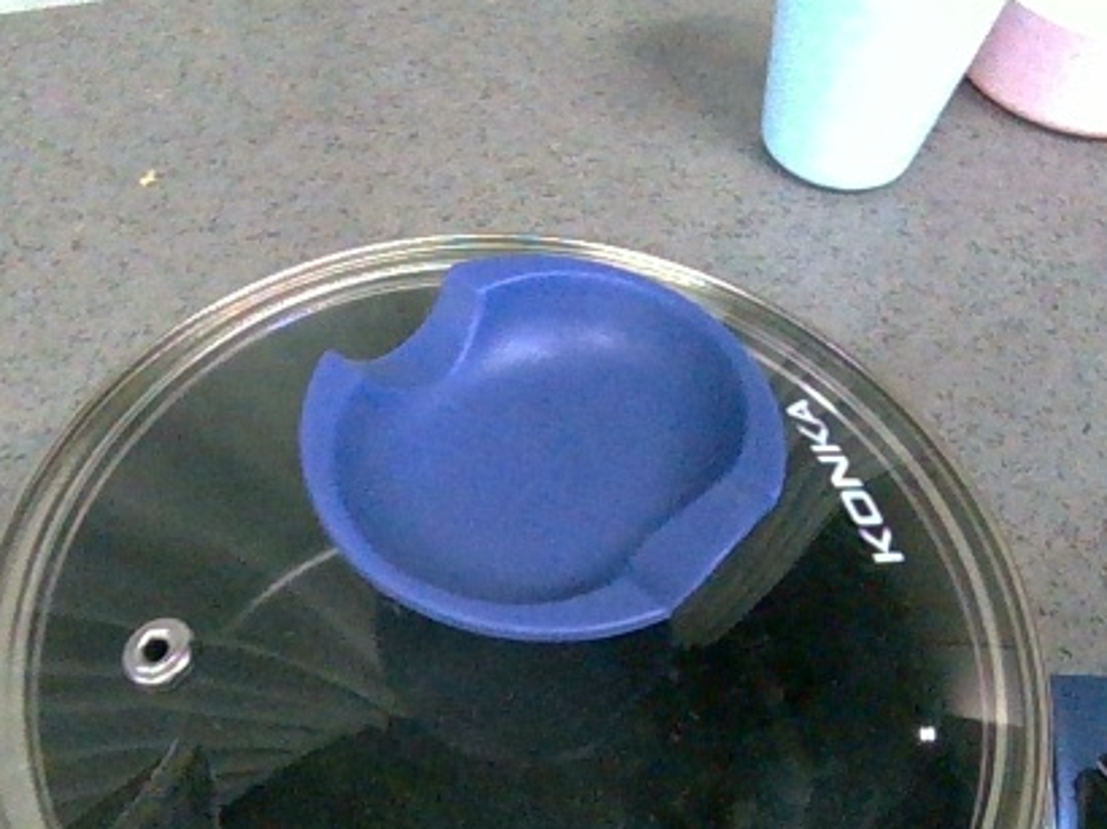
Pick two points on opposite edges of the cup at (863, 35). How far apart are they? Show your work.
Physical size ≈ 6.4 cm
Endpoints: (776, 23), (974, 51)
Size in pixels = √((974 − 776)² + (51 − 23)²) = 200 px
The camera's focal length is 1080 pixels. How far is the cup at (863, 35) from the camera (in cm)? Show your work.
Depth = focal length × physical size ÷ size in pixels = 1080 × 6.4 ÷ 200 = 34.6 cm
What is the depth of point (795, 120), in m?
0.373
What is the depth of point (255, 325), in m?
0.204
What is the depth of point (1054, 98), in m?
0.405
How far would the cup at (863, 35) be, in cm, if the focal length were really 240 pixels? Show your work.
Depth = focal length × physical size ÷ size in pixels = 240 × 6.4 ÷ 200 = 7.7 cm
